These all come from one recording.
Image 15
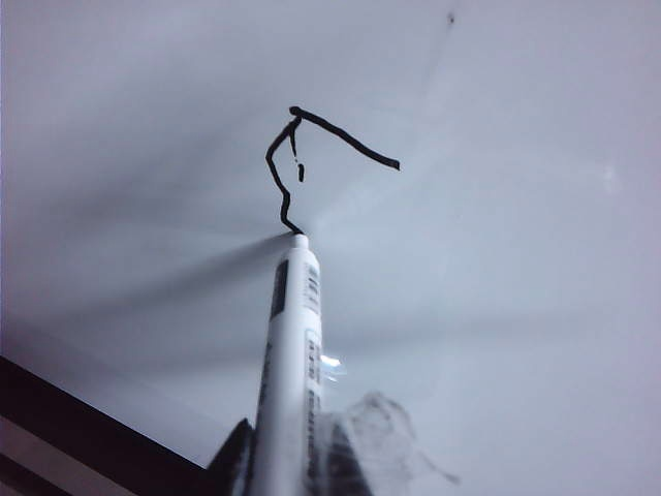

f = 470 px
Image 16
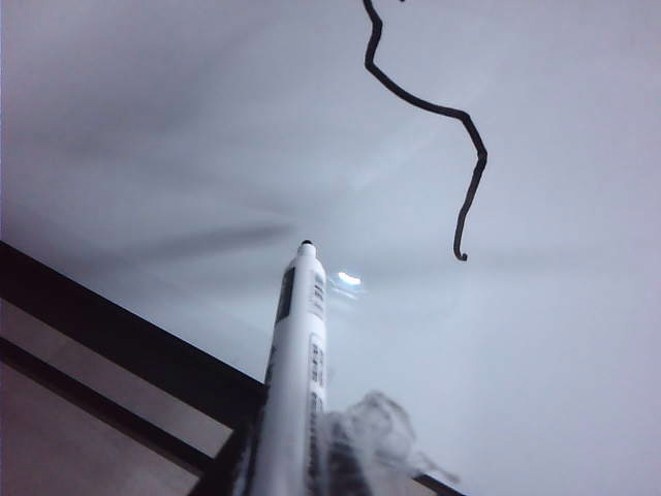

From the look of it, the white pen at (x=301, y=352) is 11.7 cm from the camera.
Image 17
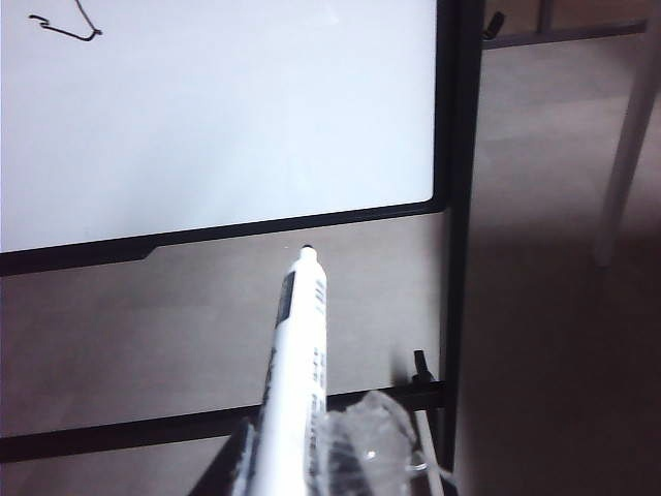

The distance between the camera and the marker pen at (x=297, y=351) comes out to 11.4 cm.
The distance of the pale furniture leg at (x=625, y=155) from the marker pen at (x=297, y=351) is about 134.9 cm.
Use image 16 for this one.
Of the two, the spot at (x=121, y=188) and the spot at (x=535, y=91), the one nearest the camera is the spot at (x=535, y=91).
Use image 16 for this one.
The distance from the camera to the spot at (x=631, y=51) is 11.2 cm.
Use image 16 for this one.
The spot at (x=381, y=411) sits 9.2 cm from the camera.
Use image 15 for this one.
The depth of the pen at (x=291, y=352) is 11.5 cm.
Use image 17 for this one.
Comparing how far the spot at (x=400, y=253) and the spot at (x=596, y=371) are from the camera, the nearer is the spot at (x=596, y=371).
